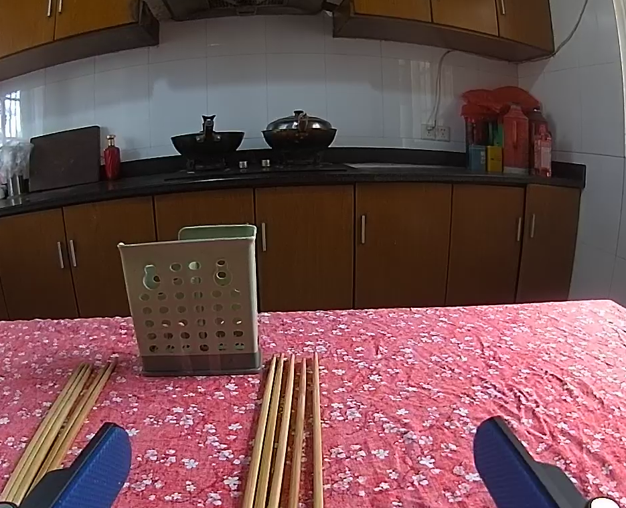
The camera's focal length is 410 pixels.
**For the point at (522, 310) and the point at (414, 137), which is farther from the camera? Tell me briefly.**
Looks like the point at (414, 137).

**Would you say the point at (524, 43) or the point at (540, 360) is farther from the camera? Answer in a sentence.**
The point at (524, 43) is farther.

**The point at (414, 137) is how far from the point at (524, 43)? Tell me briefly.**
About 81 cm, straight-line.

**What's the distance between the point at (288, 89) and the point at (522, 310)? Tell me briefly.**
170 cm

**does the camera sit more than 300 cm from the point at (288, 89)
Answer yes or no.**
No

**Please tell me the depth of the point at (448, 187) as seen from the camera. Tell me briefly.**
Around 159 cm.

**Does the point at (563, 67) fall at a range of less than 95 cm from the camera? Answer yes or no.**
No

